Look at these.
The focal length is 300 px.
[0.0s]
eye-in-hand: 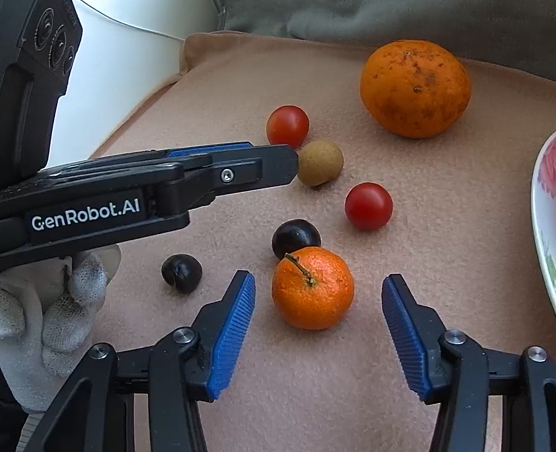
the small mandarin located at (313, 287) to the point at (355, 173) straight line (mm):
88
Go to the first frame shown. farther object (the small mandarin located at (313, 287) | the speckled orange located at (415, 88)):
speckled orange
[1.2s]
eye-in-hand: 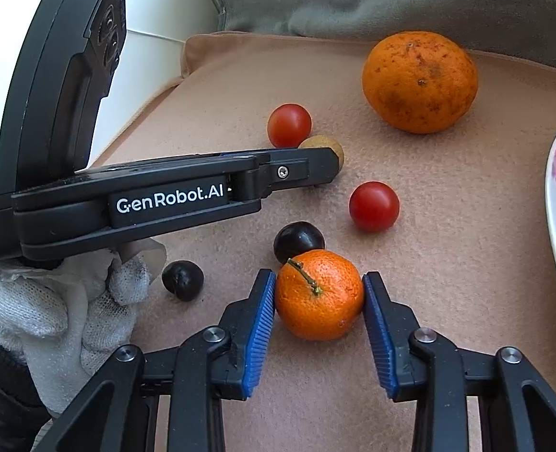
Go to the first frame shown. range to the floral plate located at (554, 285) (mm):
73
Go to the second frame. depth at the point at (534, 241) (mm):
101
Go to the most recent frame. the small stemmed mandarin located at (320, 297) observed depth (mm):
105
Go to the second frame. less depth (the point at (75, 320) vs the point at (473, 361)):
point at (473, 361)
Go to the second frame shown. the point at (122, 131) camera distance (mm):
342
